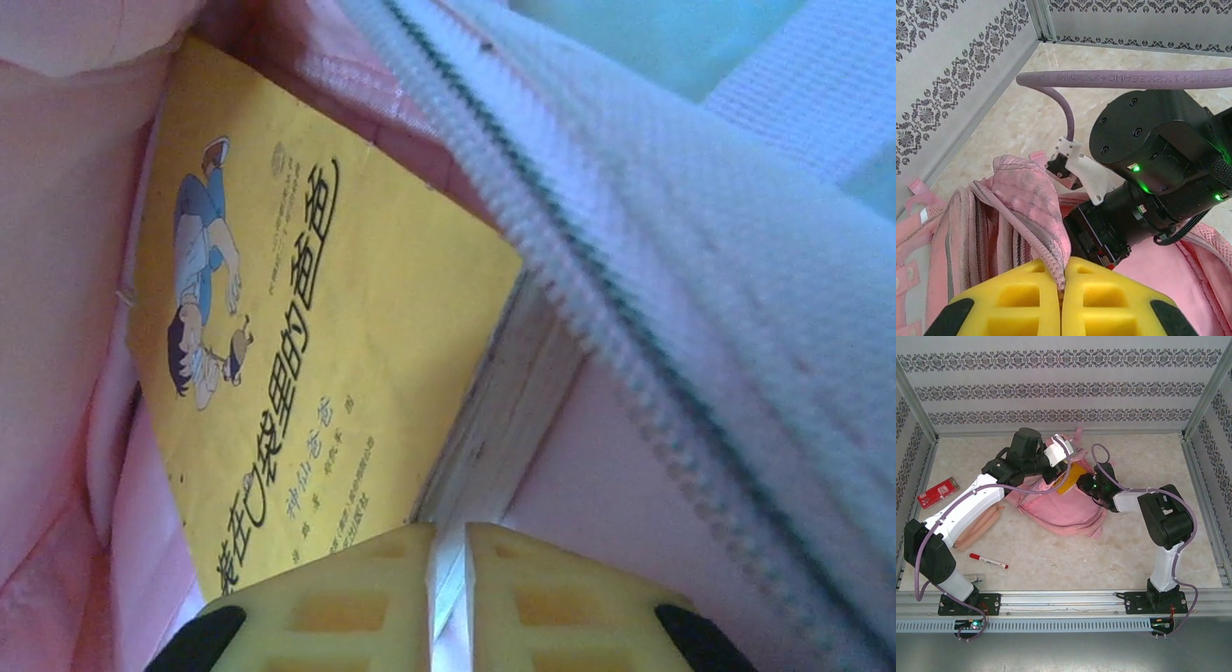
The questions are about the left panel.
### depth of the book at x=329, y=280
0.121 meters.

### Distance, the book at x=329, y=280 to pixel x=301, y=429?
0.035 meters.

### Are the camera and pixel x=382, y=369 separated by more than 0.2 meters?
No.

### Of pixel x=384, y=319 and pixel x=301, y=429, which lies nearer to the camera?
Pixel x=384, y=319.

### What's the depth of pixel x=689, y=320 in this frame?
0.068 meters.

### What's the range from the camera to pixel x=261, y=446?
0.140 meters.

### Hey, which is nearer the camera, pixel x=557, y=533 or pixel x=239, y=228?
Pixel x=557, y=533.

### Calculate the distance from pixel x=382, y=369 to pixel x=557, y=533.
0.045 meters.

